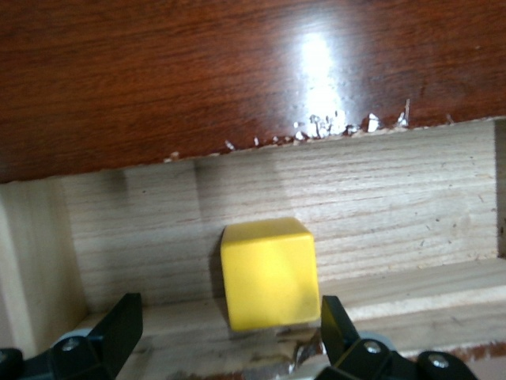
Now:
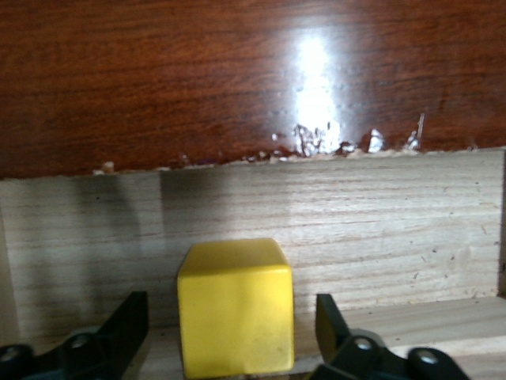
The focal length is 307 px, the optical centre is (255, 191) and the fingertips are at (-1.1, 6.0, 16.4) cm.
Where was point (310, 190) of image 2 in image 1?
[323, 173]
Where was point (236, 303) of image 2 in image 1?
[270, 265]
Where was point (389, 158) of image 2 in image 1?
[386, 136]
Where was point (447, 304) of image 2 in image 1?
[452, 266]
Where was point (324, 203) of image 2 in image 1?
[336, 184]
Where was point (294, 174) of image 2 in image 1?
[309, 160]
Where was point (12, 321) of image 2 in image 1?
[80, 299]
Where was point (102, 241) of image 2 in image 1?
[149, 228]
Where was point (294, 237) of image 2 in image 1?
[312, 214]
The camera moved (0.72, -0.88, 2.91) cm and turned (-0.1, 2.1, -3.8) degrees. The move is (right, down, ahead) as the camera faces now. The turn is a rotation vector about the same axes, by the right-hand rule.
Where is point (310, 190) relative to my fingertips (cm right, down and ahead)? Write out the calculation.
Match in image 1: (323, 173)
Lens distortion: small
Corrected for the turn = (323, 173) rotated by (0.1, -2.1, 3.8) degrees = (312, 177)
Disparity in y = 177 - 190 = -13 px
Pixels from centre = 177 - 191 = -14 px
Depth = (focal length * move down - pixels from centre * move ahead) / disparity = (307 * (-0.88) - (-14) * 2.91) / (-13) = (-270.16 - (-40.74)) / (-13) = -229.42 / (-13) = 17.6 cm
Right of the camera = (x - centre x) * depth / focal length = (310 - 255) * 17.6 / 307 = 3.2 cm
Down from the camera = (y - centre y) * depth / focal length = (190 - 191) * 17.6 / 307 = -0.1 cm
Offset = (right, down, depth) - fingertips = (3.2, -0.1, 17.6) - (-1.1, 6.0, 16.4) = (4.3, -6.1, 1.2) cm
Would the fingertips close on that exact spot? no
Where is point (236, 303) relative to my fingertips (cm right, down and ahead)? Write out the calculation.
Match in image 1: (270, 265)
Lens distortion: small
Corrected for the turn = (270, 265) rotated by (0.1, -2.1, 3.8) degrees = (254, 265)
Disparity in y = 265 - 303 = -38 px
Pixels from centre = 265 - 191 = 74 px
Depth = (focal length * move down - pixels from centre * move ahead) / disparity = (307 * (-0.88) - 74 * 2.91) / (-38) = (-270.16 - 215.34) / (-38) = -485.5 / (-38) = 12.8 cm
Right of the camera = (x - centre x) * depth / focal length = (236 - 255) * 12.8 / 307 = -0.8 cm
Down from the camera = (y - centre y) * depth / focal length = (303 - 191) * 12.8 / 307 = 4.7 cm
Offset = (right, down, depth) - fingertips = (-0.8, 4.7, 12.8) - (-1.1, 6.0, 16.4) = (0.3, -1.3, -3.6) cm
Would the fingertips close on that exact spot? maybe
